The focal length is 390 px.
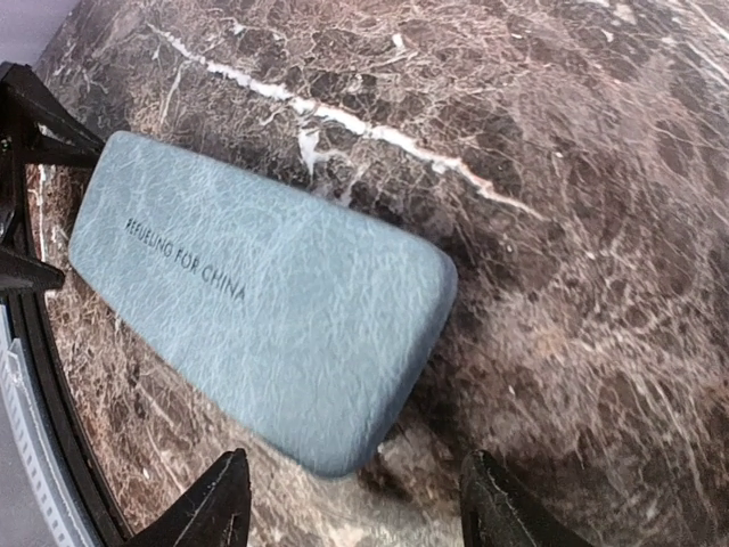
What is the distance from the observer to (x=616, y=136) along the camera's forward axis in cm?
10.0

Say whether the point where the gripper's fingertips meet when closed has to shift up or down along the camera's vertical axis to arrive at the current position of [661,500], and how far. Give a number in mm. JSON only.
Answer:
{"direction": "down", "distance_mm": 18}

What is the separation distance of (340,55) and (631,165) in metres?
0.12

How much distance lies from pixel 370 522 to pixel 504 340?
0.247ft

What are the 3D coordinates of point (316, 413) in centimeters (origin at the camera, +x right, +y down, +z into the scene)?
(-0.9, 3.3, 9.0)

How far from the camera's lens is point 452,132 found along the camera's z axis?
121mm

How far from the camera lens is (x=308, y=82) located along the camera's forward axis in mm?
147

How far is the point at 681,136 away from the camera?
3.57 inches

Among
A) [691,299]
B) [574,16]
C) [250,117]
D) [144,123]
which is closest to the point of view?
[691,299]

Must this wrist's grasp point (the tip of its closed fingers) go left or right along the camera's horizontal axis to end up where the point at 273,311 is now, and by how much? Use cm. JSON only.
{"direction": "left", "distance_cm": 2.1}

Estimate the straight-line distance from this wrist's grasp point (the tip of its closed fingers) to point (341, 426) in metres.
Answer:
0.02

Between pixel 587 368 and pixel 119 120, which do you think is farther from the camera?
pixel 119 120

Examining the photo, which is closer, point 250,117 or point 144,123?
point 250,117

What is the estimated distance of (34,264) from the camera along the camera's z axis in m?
0.14

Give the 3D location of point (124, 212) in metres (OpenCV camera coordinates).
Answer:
(-0.087, -0.023, 0.129)

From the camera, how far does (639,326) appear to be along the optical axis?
9.2cm

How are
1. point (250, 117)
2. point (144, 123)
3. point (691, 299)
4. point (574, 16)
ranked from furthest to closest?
1. point (144, 123)
2. point (250, 117)
3. point (574, 16)
4. point (691, 299)

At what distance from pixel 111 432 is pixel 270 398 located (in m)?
0.14

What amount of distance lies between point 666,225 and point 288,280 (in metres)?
0.11

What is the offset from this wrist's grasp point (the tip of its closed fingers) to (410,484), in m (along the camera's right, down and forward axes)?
(0.018, 0.015, 0.018)

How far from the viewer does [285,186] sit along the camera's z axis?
10.4 centimetres

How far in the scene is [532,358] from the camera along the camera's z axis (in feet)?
0.34

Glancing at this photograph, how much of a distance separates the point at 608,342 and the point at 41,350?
0.32m

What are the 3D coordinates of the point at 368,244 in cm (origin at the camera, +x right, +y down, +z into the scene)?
(0.3, -0.7, 9.1)

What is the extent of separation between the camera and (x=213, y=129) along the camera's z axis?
164 mm

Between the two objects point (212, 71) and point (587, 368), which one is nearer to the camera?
point (587, 368)

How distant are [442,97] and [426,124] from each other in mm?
12
